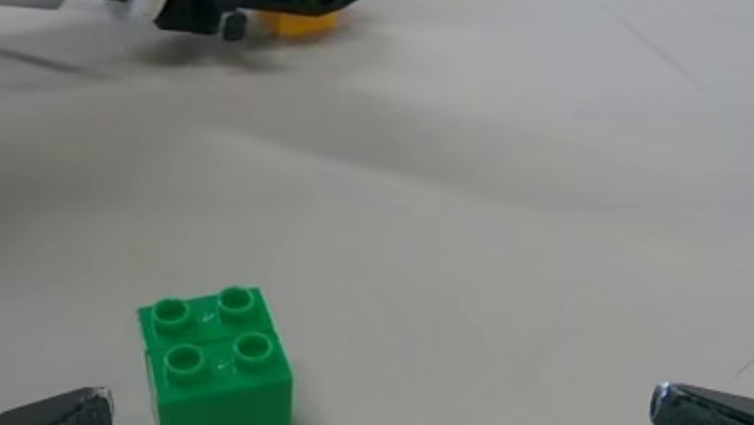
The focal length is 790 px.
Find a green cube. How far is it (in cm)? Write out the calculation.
Position in the image: (220, 370)
Edge pixels: (154, 400), (290, 375)
Apparent size = √((290 - 154)² + (400 - 375)²) = 138 px
True size ≈ 3.0 cm
Depth = focal length · true size / apparent size = 790 · 3.0 / 138 = 17.2 cm
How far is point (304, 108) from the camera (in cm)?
32.3
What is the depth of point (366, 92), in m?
0.33
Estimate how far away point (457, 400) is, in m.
0.22
